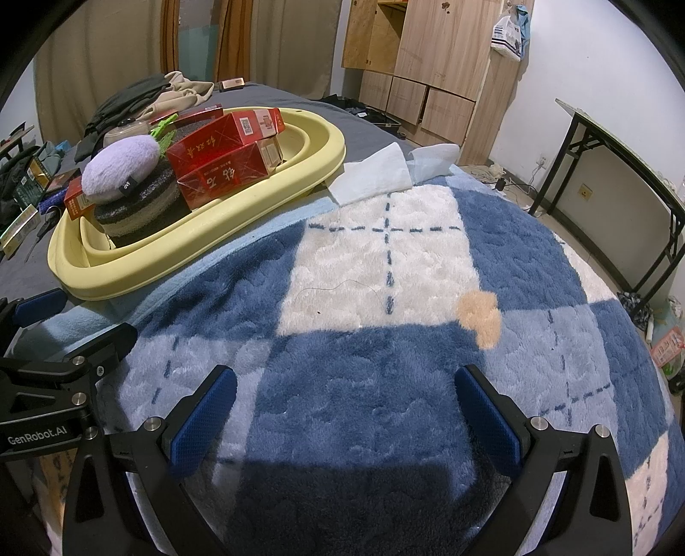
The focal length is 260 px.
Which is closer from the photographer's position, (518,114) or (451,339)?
(451,339)

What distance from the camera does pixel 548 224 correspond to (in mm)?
1179

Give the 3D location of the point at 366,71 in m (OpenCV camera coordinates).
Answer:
(0.155, -1.709, 1.519)

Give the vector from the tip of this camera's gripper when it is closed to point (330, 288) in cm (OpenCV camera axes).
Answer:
(-0.9, -3.8, 0.2)

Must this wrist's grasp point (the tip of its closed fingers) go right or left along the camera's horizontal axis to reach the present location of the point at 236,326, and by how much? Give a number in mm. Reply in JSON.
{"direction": "left", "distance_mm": 53}

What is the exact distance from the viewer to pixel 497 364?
106mm

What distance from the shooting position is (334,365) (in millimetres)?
108

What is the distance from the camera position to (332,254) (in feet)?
0.47

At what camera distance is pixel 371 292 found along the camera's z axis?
131mm

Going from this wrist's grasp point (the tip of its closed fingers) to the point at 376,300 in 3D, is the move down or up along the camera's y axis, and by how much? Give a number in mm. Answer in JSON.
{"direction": "up", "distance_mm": 33}

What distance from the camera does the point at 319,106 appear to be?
34.5cm

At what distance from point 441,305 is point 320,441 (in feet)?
0.28

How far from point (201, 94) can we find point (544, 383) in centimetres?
70.7

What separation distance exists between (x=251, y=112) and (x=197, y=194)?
0.06m

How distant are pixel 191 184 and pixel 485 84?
1636 mm

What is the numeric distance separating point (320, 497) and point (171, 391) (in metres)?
0.08

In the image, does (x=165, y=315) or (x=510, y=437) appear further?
(x=165, y=315)

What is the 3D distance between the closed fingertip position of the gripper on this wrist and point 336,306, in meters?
0.03

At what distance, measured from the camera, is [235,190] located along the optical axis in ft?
0.46

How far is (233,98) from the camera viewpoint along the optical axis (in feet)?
1.26

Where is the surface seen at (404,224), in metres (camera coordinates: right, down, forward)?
(0.038, -0.044, 0.165)

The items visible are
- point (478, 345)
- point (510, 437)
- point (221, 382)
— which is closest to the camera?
point (510, 437)

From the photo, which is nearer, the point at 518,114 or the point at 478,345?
the point at 478,345

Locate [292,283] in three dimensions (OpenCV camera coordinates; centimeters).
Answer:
(-2.7, -0.5, 13.3)

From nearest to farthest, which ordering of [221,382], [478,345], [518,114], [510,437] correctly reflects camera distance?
1. [510,437]
2. [221,382]
3. [478,345]
4. [518,114]

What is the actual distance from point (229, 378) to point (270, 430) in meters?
0.03

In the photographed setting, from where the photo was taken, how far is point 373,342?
11.5 centimetres
